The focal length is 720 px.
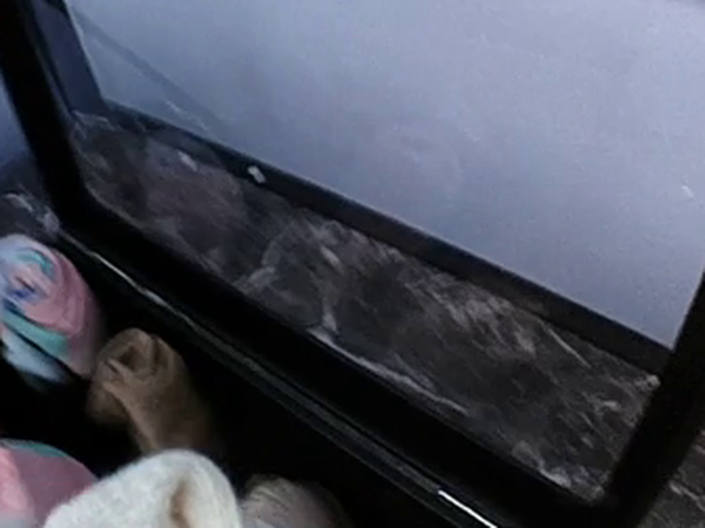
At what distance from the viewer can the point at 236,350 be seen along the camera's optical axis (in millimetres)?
339

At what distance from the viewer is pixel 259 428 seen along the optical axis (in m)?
0.338

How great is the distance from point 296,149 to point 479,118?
17.6cm

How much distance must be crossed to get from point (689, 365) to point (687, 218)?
0.615ft

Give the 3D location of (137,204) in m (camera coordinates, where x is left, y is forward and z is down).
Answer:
(0.167, 0.541, -0.047)

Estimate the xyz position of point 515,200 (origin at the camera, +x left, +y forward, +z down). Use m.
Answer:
(-0.098, 0.423, -0.037)

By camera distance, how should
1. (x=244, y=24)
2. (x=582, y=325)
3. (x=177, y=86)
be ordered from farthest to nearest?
1. (x=177, y=86)
2. (x=244, y=24)
3. (x=582, y=325)

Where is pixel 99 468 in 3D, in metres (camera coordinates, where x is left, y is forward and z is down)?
(0.128, 0.344, 0.107)

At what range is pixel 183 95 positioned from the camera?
58.5 cm

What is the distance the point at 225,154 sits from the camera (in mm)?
574

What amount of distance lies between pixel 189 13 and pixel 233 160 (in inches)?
4.89

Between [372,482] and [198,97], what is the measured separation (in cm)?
37.9

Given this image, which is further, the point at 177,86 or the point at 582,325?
the point at 177,86

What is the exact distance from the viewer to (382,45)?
0.409 meters

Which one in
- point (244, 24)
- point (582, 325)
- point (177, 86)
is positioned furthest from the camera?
point (177, 86)

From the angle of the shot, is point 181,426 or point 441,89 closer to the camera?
point 181,426

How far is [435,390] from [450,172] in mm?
135

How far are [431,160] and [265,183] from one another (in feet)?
0.501

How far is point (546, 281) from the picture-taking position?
1.458ft

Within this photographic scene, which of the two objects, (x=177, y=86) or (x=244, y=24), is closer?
(x=244, y=24)

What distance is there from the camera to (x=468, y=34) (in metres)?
0.366

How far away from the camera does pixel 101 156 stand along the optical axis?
59.0 centimetres

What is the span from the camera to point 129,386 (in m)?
0.313
